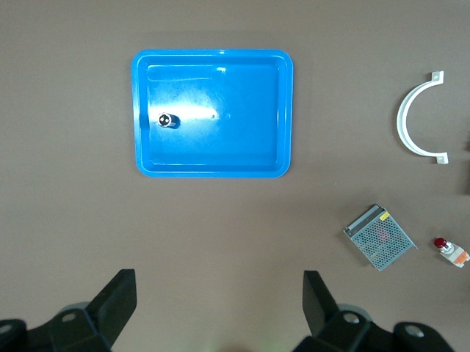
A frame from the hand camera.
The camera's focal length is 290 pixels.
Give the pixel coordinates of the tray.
(221, 147)
